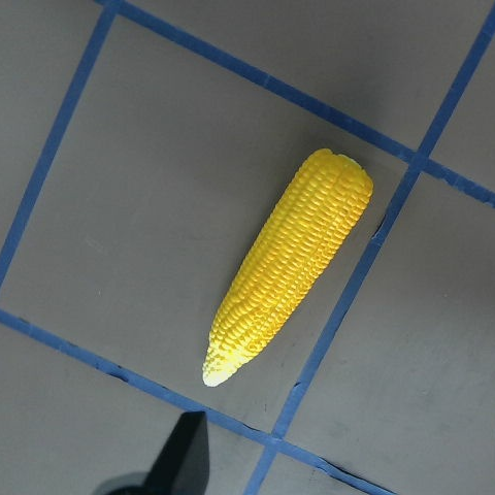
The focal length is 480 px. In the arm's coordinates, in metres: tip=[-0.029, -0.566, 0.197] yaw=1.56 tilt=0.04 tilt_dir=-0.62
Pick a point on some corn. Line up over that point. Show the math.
Corn: pixel (326, 196)
Going straight down, the gripper lands at: (335, 290)
Error right in the picture ≈ -0.007 m
Error up in the picture ≈ 0.071 m
Picture right, in the arm's axes = (cos(yaw), sin(yaw)) = (cos(1.56), sin(1.56)) = (0.011, 1.000)
Picture up, in the arm's axes = (-sin(yaw), cos(yaw)) = (-1.000, 0.011)
Move = error right · picture right + error up · picture up = -0.007 · (0.011, 1.000) + 0.071 · (-1.000, 0.011) = (-0.071, -0.006) m
New position = tip + move = (-0.029, -0.566) + (-0.071, -0.006) = (-0.100, -0.572) m
Length of the move = √((-0.071)² + (-0.006)²) = 0.071 m
Lined up to begin with (within 0.02 m)? 0.071 ≥ 0.02, so no
